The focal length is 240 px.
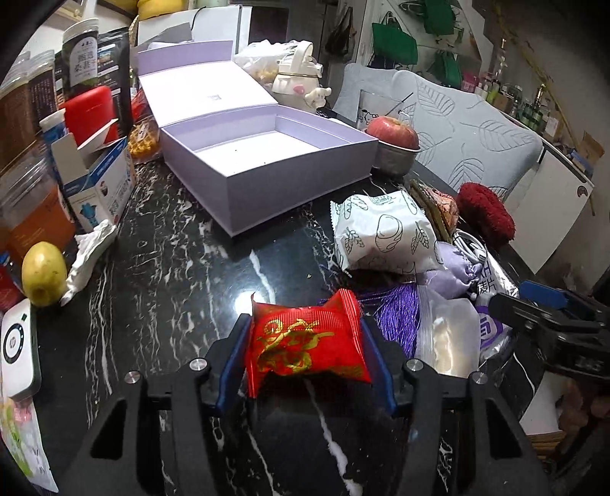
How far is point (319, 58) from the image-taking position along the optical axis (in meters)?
2.186

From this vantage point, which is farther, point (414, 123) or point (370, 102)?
point (414, 123)

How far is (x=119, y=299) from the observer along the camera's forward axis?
5.53 inches

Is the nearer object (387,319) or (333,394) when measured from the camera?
(333,394)

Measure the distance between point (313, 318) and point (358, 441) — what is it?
0.083m

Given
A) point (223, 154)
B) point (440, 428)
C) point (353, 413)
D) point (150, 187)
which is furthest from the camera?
point (223, 154)

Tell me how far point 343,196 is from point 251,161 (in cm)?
13.7

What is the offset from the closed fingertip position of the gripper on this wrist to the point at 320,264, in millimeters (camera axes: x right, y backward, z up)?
(13, -59, 30)

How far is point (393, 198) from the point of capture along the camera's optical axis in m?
0.164

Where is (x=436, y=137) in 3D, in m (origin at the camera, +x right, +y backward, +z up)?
(0.323, -0.447, 0.292)

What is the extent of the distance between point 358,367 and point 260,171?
15.6 centimetres

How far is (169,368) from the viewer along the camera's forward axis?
0.382ft

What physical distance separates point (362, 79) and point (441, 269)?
1003 millimetres

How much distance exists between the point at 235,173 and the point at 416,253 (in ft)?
0.476

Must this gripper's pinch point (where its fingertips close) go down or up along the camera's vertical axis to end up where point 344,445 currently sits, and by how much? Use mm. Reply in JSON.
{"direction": "down", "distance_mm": 70}

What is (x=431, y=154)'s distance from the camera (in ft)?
1.515

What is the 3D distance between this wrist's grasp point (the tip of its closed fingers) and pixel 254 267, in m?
0.068

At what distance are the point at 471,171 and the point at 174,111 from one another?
581 millimetres

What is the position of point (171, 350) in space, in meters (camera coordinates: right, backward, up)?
(-0.085, -0.125, -0.059)

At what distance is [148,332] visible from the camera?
0.424 feet

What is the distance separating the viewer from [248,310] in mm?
154

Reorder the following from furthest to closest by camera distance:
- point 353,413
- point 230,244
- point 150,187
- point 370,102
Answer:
1. point 370,102
2. point 150,187
3. point 230,244
4. point 353,413

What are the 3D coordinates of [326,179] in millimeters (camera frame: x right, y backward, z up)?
(25, -247, 86)

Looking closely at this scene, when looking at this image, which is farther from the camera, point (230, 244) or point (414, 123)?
point (414, 123)

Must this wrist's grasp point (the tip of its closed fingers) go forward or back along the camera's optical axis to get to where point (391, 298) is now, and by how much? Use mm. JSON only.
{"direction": "forward", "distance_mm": 35}

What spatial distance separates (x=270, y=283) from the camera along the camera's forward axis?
17.2 centimetres

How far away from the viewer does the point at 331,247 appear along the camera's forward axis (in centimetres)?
20.5
